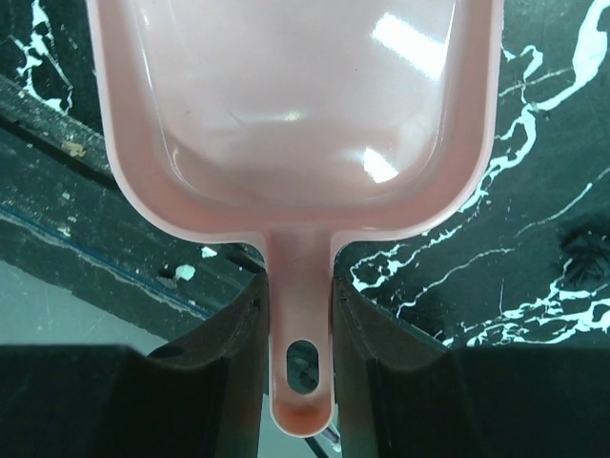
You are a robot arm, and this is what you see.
extra depth of the spot at (509, 266) over the spot at (569, 110): 5.7cm
the spot at (452, 120) camera range: 14.0cm
the spot at (251, 279) → the spot at (105, 219) length: 10.6cm
the spot at (31, 124) range from camera: 21.4cm
the spot at (73, 261) observed depth: 27.4cm
range to the spot at (251, 279): 26.6cm
the spot at (105, 219) range from camera: 25.0cm
distance from the spot at (73, 261) to the spot at (31, 124): 10.4cm
